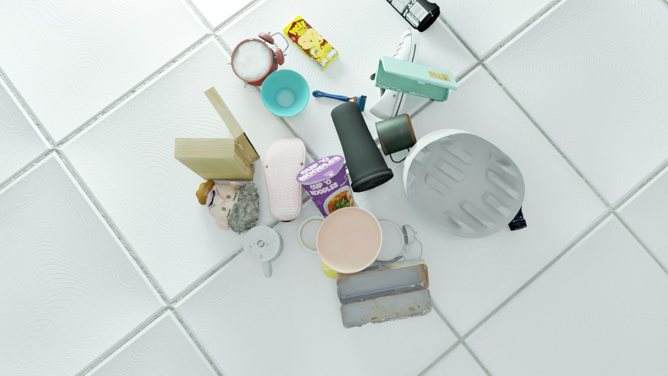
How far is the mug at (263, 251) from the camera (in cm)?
113.1
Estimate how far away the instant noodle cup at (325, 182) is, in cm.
112.9
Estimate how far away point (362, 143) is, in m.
1.119
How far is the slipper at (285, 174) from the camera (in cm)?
117.8
